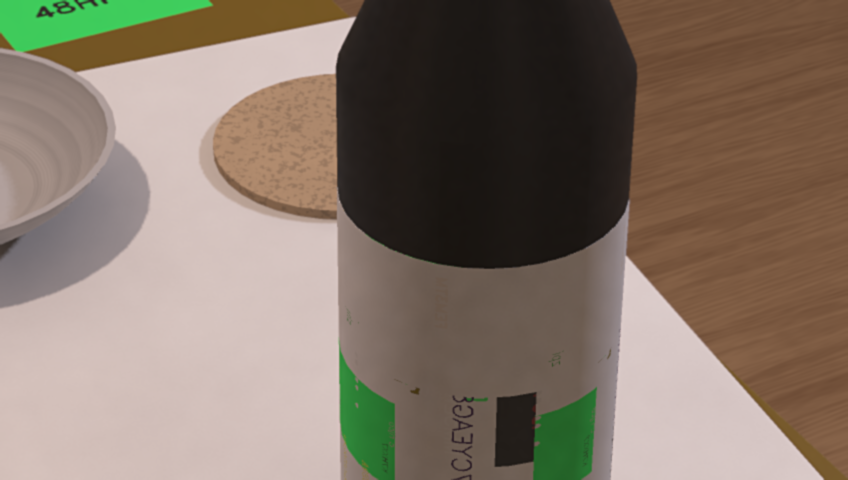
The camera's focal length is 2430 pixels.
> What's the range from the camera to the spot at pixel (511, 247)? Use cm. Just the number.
59.7
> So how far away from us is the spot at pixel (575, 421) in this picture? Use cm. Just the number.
63.8
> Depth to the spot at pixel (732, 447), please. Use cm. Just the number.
78.1
